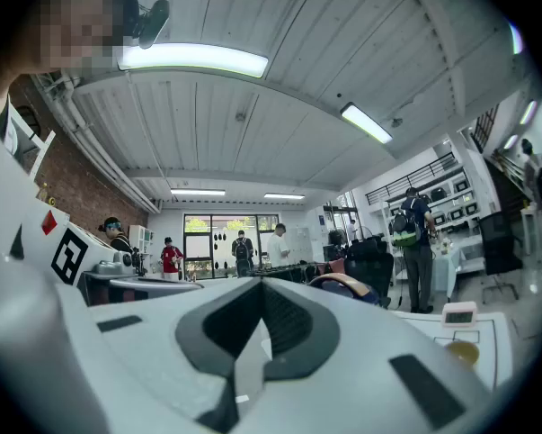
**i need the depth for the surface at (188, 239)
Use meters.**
3.95 m

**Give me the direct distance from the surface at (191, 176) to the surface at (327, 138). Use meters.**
2.63 m

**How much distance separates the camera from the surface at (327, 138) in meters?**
2.00 m

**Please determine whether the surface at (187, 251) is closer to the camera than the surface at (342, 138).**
No

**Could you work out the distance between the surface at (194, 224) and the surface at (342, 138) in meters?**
4.56 m

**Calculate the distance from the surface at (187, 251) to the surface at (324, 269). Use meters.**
3.98 m

